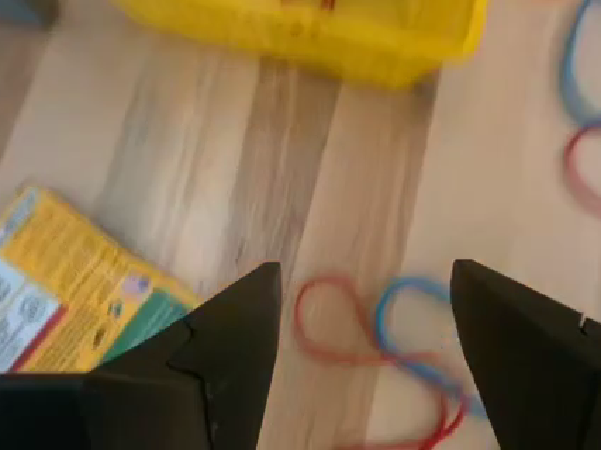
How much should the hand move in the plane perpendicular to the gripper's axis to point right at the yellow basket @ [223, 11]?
49 millimetres to the left and 64 millimetres up in the gripper's own frame.
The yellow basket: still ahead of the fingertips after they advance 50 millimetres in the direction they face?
Yep.
